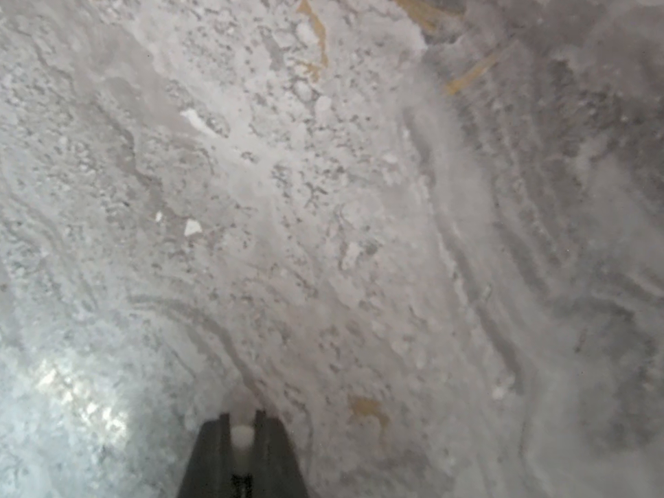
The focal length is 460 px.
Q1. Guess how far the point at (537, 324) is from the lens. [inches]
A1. 4.2 inches.

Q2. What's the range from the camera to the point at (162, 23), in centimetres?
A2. 8.8 centimetres.

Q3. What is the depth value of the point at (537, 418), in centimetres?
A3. 11.0 centimetres.

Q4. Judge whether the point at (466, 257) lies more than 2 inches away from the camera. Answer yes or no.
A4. Yes.

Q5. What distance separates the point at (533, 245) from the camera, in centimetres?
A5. 10.6 centimetres.

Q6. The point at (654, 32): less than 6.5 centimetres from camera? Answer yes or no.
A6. No.

